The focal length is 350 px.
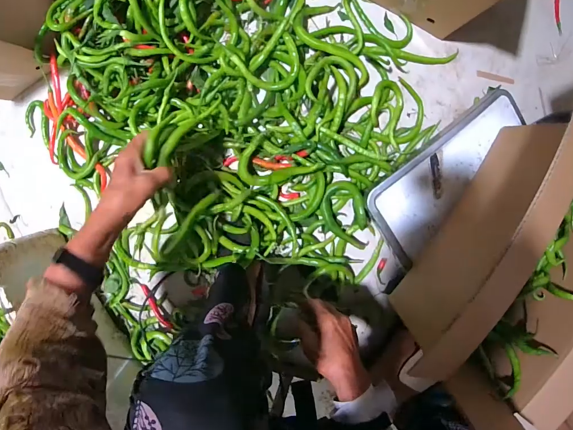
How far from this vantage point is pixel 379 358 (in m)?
0.709

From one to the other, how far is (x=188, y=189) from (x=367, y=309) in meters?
0.414

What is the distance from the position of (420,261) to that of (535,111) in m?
0.433

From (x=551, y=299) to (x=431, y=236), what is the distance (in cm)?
23.9

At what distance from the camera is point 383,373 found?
0.721m

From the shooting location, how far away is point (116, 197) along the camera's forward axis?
15.04 inches

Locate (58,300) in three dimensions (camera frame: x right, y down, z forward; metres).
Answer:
(-0.239, 0.100, 0.311)

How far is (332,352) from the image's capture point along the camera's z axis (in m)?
0.414

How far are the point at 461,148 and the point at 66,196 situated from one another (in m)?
0.764

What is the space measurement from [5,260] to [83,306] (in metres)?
0.266

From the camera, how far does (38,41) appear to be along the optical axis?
1.489 ft

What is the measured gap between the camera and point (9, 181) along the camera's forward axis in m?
0.632

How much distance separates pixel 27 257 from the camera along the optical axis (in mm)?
510

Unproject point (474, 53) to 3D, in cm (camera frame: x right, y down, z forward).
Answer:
(38.9, -30.5, 57.5)

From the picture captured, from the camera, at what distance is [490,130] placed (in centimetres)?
51.0

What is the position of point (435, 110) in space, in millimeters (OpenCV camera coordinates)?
(285, -186, 596)

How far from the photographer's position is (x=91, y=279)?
1.179 ft

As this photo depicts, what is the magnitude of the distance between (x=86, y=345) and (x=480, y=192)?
22.22 inches
